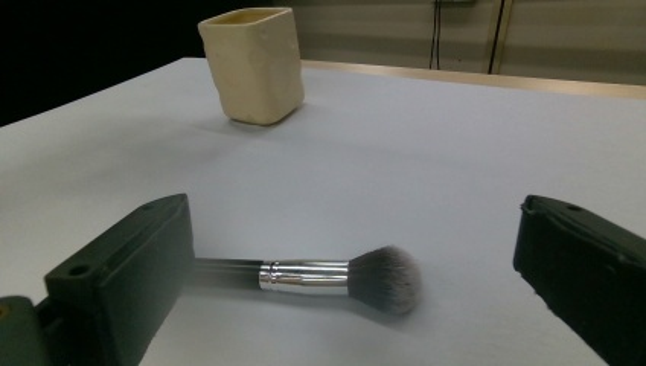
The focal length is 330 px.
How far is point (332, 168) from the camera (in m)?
0.29
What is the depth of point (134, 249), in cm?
6.4
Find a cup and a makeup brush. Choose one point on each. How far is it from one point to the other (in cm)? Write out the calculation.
Cup: at (250, 40), depth ≈ 31.2 cm
Makeup brush: at (375, 278), depth ≈ 16.9 cm
Offset across the image ≈ 20.6 cm
Depth offset = 31.2 - 16.9 = 14.3 cm
Total distance = √(offset across the image² + depth offset²) = √(20.6² + 14.3²) = 25.1 cm
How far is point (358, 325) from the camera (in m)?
0.17
